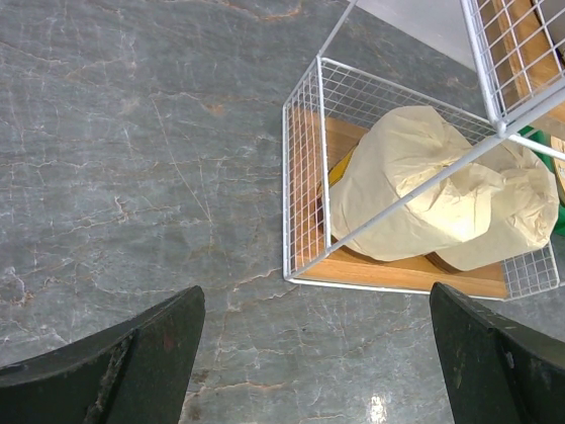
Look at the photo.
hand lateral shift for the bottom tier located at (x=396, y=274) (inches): 3.2 right
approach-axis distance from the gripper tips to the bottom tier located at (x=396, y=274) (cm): 16.0
